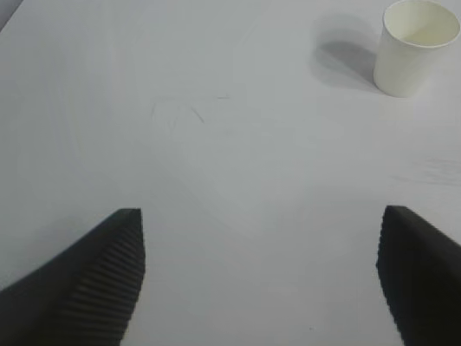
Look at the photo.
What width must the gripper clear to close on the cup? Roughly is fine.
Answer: 59 millimetres
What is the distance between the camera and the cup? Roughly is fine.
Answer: 465 millimetres
